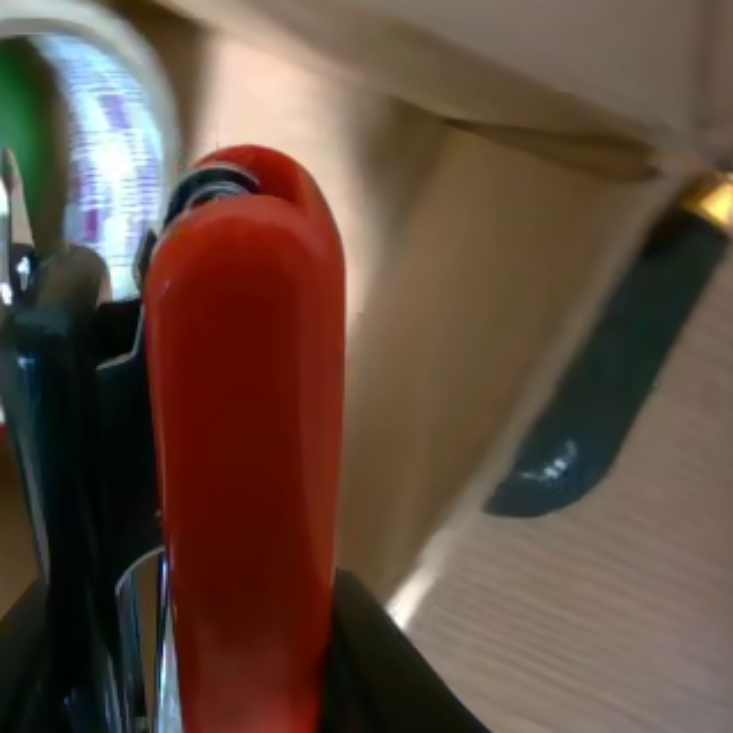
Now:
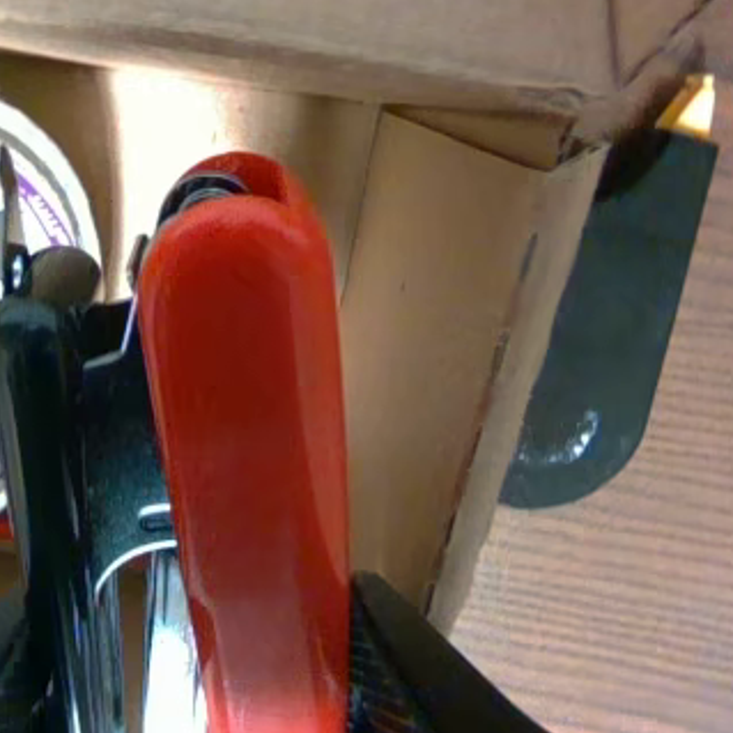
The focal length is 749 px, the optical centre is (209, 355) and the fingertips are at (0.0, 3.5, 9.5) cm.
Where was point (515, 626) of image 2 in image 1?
[453, 622]
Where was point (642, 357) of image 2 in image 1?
[622, 404]
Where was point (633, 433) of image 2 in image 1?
[598, 469]
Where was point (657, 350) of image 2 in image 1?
[635, 402]
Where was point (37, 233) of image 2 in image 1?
[125, 161]
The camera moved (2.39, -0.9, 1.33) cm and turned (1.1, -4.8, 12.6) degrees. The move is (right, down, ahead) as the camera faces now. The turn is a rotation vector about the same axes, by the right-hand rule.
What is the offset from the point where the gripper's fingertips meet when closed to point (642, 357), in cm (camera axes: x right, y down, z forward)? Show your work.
Same point in image 1: (622, 404)
Lens distortion: small
Without the rotation = (622, 404) rotated by (-1.1, 4.8, -12.6) degrees = (710, 318)
Shift in x = 710 − 642 = 68 px
Pixels from centre = 710 − 209 = 501 px
Depth = (focal length × move right − pixels from centre × move ahead) / shift = (749 × 2.39 − 501 × 1.33) / 68 = (1790.11 − 666.33) / 68 = 1123.78 / 68 = 16.5 cm
Right of the camera = (x − centre x) × depth / focal length = (642 − 209) × 16.5 / 749 = 9.5 cm
Down from the camera = (y − centre y) × depth / focal length = (357 − 355) × 16.5 / 749 = 0.0 cm
From the fingertips = (right, down, depth) − fingertips = (9.5, 0.0, 16.5) − (0.0, 3.5, 9.5) = (9.5, -3.5, 7.0) cm
Is that point where the fingertips would close? no
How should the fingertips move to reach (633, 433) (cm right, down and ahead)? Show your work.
Same point in image 1: (598, 469)
Lens distortion: small
Without the rotation = (598, 469) rotated by (-1.1, 4.8, -12.6) degrees = (700, 390)
Shift in x = 700 − 633 = 67 px
Pixels from centre = 700 − 209 = 491 px
Depth = (focal length × move right − pixels from centre × move ahead) / shift = (749 × 2.39 − 491 × 1.33) / 67 = (1790.11 − 653.03) / 67 = 1137.08 / 67 = 17.0 cm
Right of the camera = (x − centre x) × depth / focal length = (633 − 209) × 17.0 / 749 = 9.6 cm
Down from the camera = (y − centre y) × depth / focal length = (433 − 355) × 17.0 / 749 = 1.8 cm
From the fingertips = (right, down, depth) − fingertips = (9.6, 1.8, 17.0) − (0.0, 3.5, 9.5) = (9.6, -1.7, 7.5) cm
Is that point where the fingertips would close? no
